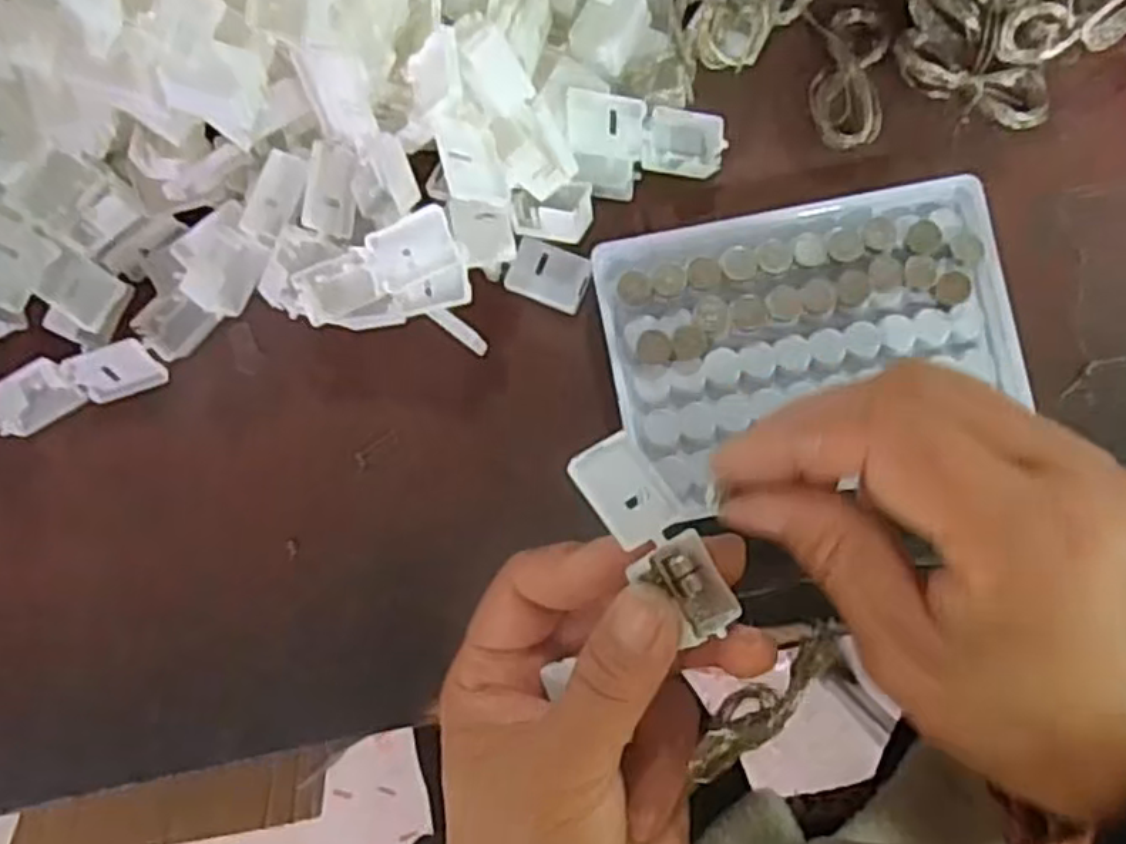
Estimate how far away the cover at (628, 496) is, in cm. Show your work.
Edge pixels: (591, 445), (660, 540)
Actual size ≈ 3.0 cm
Size in pixels = √((660 - 591)² + (540 - 445)²) = 117 px
Focal length ≈ 920 px
Distance = focal length · actual size / size in pixels = 920 · 3.0 / 117 = 23.6 cm
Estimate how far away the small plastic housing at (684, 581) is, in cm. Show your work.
Edge pixels: (657, 545), (724, 636)
Actual size ≈ 2.8 cm
Size in pixels = √((724 - 657)² + (636 - 545)²) = 113 px
Distance = focal length · actual size / size in pixels = 920 · 2.8 / 113 = 22.8 cm
